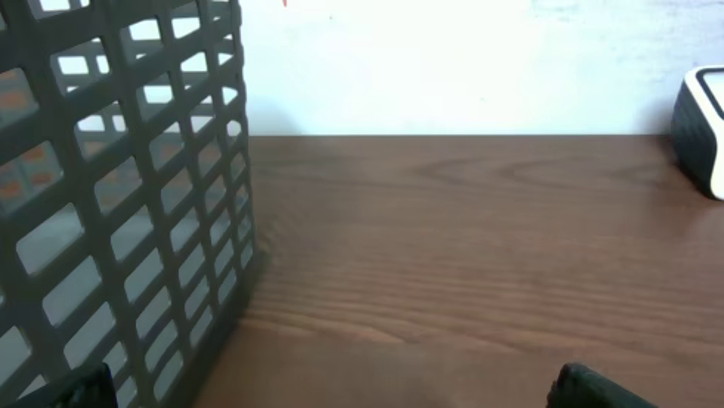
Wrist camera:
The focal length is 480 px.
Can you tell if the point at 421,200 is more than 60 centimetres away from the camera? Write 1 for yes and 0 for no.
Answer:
0
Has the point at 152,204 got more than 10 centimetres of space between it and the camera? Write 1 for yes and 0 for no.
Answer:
1
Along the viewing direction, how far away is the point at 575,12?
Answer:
52.4 centimetres
